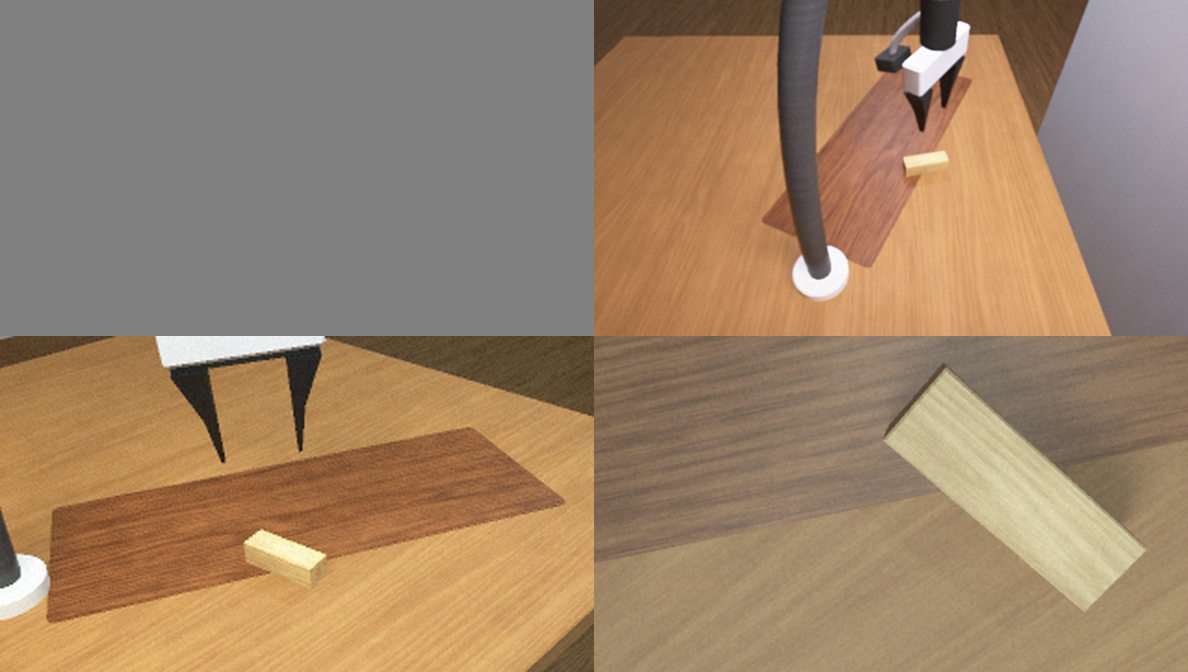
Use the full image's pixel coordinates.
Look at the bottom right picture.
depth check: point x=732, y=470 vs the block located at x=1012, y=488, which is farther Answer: point x=732, y=470
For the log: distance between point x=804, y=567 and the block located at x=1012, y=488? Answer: 8.7 cm
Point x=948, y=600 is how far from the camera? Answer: 25.6 cm
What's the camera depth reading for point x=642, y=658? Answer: 26.8 cm
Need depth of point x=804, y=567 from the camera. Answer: 25.5 cm
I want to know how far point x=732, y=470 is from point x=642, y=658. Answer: 8.4 cm
